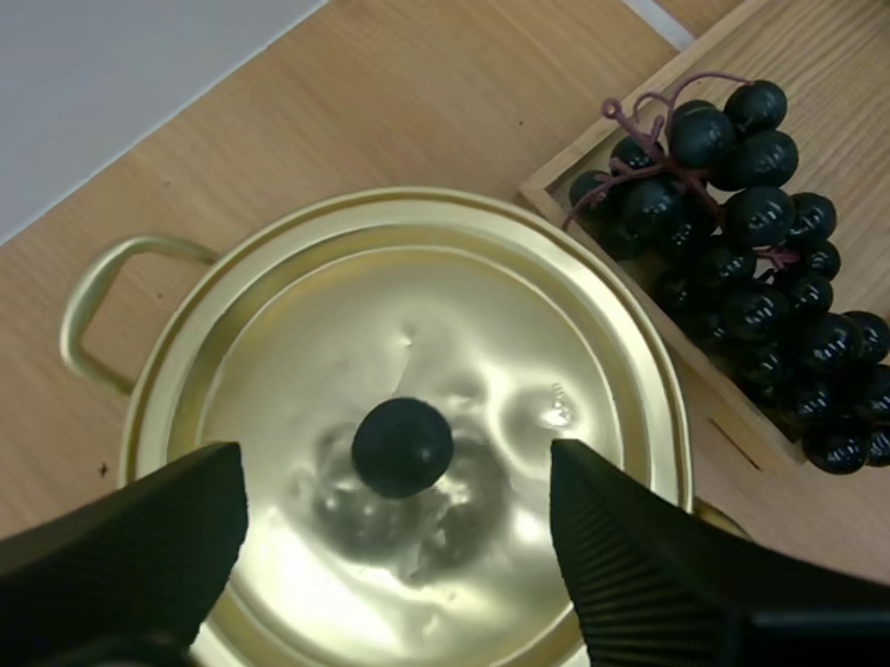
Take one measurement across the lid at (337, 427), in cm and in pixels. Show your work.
True size ≈ 16.9 cm
Opposite edges: (125, 427), (686, 427)
Apparent size = 686 - 125 = 561 px
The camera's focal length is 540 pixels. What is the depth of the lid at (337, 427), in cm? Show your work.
Depth = focal length · true size / apparent size = 540 · 16.9 / 561 = 16.3 cm
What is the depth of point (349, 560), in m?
0.156
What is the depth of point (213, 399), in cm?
17.0
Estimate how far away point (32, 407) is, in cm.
23.7
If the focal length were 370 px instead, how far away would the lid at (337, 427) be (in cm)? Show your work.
Depth = focal length · true size / apparent size = 370 · 16.9 / 561 = 11.1 cm
